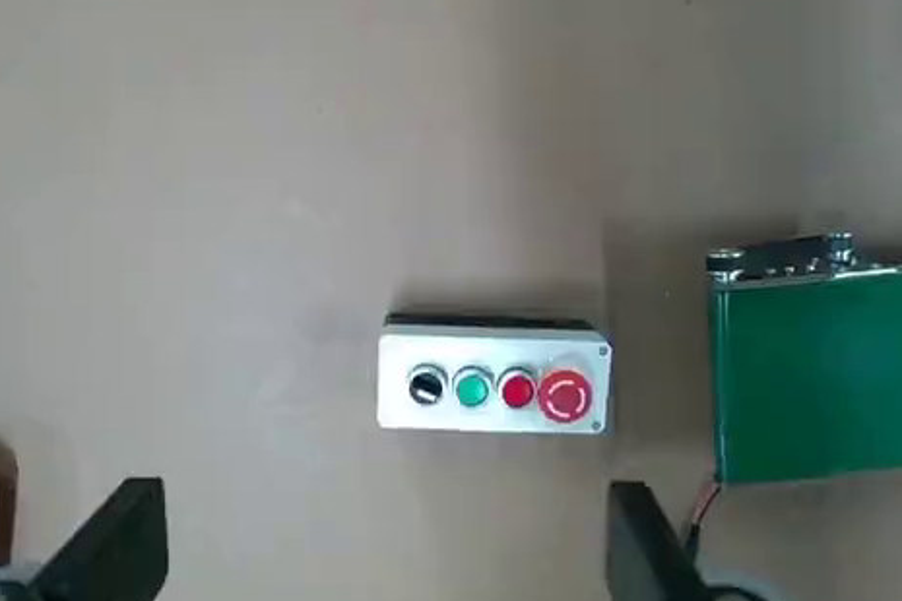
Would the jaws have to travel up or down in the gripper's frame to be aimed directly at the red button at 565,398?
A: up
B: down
B: down
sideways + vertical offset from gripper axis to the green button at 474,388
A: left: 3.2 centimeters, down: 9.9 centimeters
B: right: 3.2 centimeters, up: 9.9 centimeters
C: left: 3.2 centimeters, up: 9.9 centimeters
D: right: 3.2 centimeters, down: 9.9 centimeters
D: right: 3.2 centimeters, down: 9.9 centimeters
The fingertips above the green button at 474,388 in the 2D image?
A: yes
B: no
B: no
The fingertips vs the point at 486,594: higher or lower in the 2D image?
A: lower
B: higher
B: higher
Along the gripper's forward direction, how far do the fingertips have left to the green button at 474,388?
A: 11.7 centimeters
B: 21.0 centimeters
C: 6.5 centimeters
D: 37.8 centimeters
D: 37.8 centimeters
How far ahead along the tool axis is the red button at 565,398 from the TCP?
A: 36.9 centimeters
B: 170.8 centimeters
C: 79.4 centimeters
A: 36.9 centimeters
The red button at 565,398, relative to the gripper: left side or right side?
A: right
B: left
A: right
